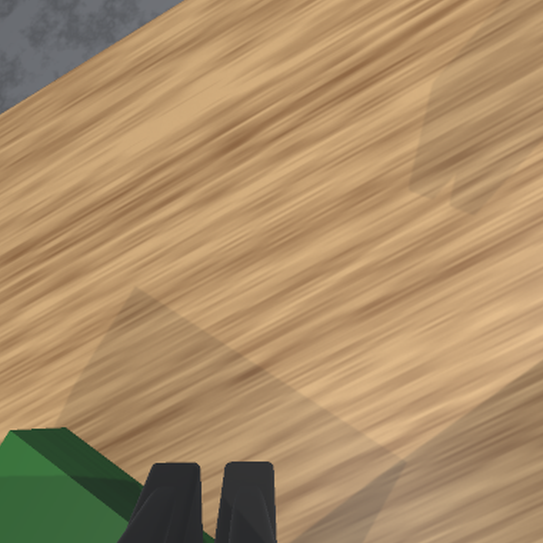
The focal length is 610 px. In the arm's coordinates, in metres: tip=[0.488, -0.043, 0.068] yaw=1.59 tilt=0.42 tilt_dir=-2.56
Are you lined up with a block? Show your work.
Block: at (65, 532)
Going straight down, the gripper lands at: (277, 478)
Gap right in the image ≈ -0.050 m
Gap up in the image ≈ -0.011 m
Image right, in the arm's axes = (cos(yaw), sin(yaw)) = (cos(1.59), sin(1.59)) = (-0.019, 1.000)
Image up, in the arm's axes = (-sin(yaw), cos(yaw)) = (-1.000, -0.019)
Move = gap right × image right + gap up × image up = -0.050 × (-0.019, 1.000) + (-0.011) × (-1.000, -0.019) = (0.012, -0.050) m
New position = tip + move = (0.488, -0.043) + (0.012, -0.050) = (0.500, -0.093) m
Length of the move = √(0.012² + (-0.050)²) = 0.051 m
Lined up (within 0.02 m)? 0.051 ≥ 0.02, so no
